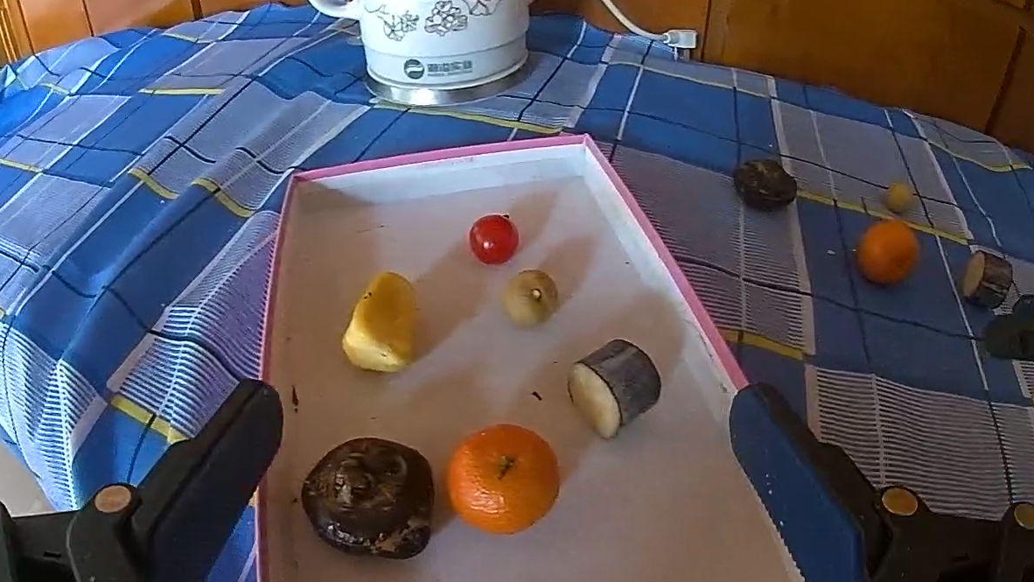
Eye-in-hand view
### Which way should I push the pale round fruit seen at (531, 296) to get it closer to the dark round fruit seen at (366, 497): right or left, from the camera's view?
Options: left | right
left

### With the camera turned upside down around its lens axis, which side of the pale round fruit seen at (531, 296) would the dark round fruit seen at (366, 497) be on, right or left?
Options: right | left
right

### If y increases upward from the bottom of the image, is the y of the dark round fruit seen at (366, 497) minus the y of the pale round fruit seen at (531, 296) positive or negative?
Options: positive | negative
negative

